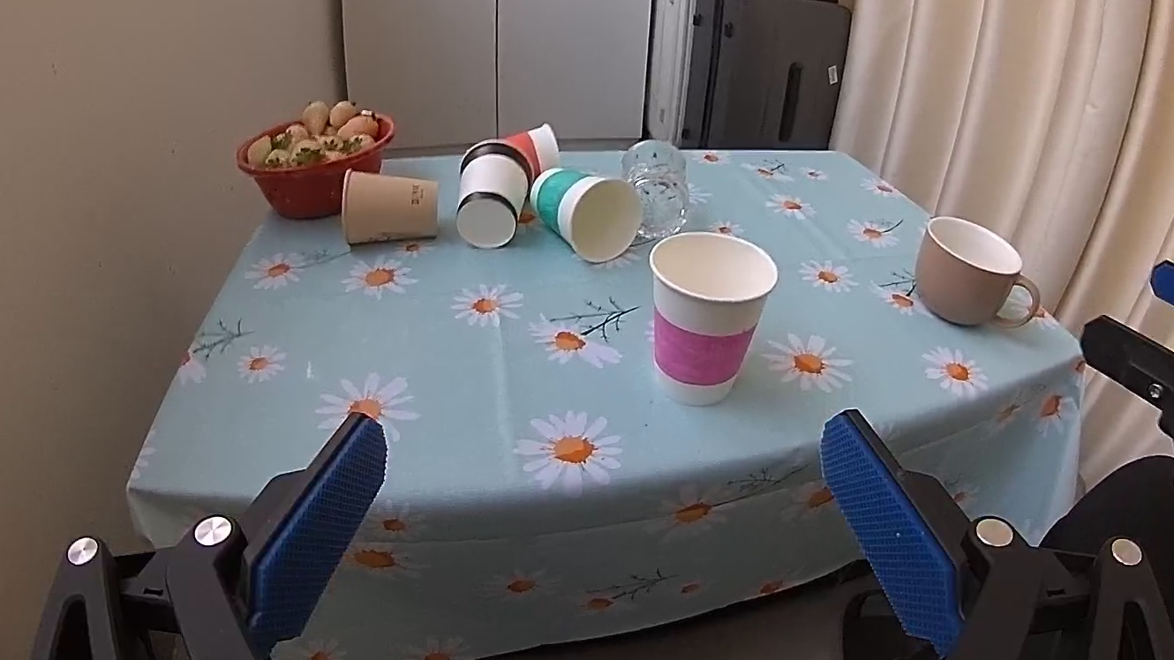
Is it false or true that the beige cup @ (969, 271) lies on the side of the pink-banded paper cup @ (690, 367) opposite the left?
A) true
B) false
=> A
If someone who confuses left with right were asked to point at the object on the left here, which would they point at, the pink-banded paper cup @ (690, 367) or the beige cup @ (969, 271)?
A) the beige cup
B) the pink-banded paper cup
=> A
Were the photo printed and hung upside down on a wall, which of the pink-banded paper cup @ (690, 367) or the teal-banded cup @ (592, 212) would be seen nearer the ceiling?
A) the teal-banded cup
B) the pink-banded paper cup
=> B
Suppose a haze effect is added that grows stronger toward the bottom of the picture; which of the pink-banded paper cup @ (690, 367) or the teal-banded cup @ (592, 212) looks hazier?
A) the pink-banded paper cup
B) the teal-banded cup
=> A
